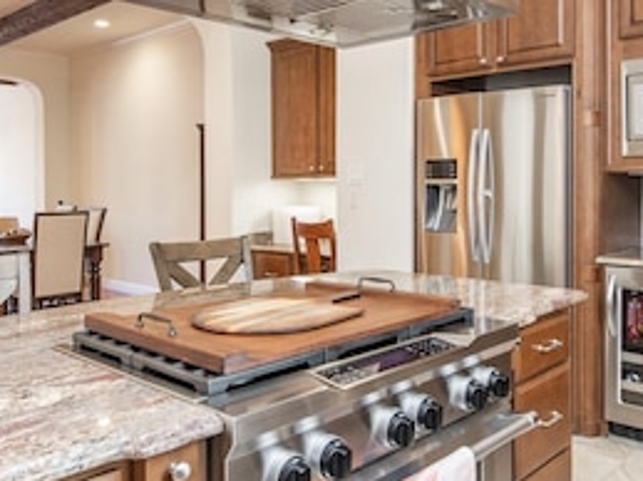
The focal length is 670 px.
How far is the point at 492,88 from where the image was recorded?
3.76 m

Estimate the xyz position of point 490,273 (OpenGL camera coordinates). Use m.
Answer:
(0.88, -0.16, -3.43)

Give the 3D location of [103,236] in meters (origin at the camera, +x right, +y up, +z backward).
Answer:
(-2.45, 0.07, -7.91)

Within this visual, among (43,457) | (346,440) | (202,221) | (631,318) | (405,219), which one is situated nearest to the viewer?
(43,457)

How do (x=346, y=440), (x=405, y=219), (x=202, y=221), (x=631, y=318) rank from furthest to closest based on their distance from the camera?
(x=202, y=221), (x=405, y=219), (x=631, y=318), (x=346, y=440)

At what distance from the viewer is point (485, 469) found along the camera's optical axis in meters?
1.66

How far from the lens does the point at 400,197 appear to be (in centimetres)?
381

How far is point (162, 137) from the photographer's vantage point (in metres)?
6.94

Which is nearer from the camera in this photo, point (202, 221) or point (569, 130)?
point (569, 130)

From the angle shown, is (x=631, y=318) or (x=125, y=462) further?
(x=631, y=318)

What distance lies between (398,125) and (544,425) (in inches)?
87.3

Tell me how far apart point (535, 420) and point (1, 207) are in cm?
923

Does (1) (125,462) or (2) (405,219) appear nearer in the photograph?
(1) (125,462)

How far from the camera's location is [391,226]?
3881 millimetres

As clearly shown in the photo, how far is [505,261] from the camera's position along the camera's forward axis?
132 inches

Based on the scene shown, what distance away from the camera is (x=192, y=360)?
1.27m

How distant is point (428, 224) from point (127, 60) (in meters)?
4.96

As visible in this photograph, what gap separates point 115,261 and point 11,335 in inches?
246

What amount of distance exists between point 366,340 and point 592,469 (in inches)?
76.9

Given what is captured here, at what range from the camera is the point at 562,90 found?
123 inches

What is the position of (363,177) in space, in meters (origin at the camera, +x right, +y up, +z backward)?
(0.27, 0.39, -4.00)

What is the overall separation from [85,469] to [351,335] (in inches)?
23.3

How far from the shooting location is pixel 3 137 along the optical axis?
31.9ft
